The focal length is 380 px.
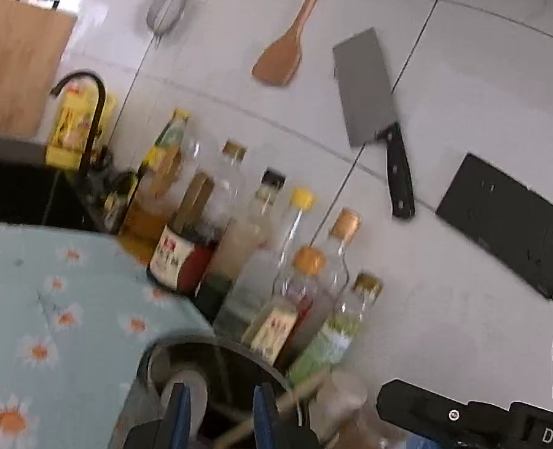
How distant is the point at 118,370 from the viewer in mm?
376

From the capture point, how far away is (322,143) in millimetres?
561

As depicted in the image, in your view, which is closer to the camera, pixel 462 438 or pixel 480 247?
pixel 462 438

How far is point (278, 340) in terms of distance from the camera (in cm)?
43.7

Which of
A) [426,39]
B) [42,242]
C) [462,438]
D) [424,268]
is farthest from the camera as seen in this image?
[42,242]

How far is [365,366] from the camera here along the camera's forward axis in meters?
0.454

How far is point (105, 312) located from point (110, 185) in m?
0.457

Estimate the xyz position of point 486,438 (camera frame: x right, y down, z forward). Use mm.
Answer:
(98, 87, 130)

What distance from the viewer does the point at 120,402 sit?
0.332 m

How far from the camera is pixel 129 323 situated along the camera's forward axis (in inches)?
18.32

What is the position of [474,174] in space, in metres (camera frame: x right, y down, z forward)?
(0.233, -0.069, 0.405)

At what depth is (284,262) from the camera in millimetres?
515

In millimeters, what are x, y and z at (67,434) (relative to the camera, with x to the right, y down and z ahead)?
(-185, 182, 262)

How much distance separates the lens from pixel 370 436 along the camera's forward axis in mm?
360

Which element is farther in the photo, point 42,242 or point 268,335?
point 42,242

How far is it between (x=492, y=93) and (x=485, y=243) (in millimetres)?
190

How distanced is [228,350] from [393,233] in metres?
0.297

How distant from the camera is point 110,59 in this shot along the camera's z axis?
0.944m

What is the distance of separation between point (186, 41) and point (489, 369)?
36.25 inches

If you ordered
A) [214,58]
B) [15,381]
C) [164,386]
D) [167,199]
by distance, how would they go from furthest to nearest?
[214,58]
[167,199]
[15,381]
[164,386]

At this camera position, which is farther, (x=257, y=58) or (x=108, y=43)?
(x=108, y=43)

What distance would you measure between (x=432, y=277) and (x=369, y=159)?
17.8cm

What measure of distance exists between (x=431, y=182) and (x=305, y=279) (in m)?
0.199
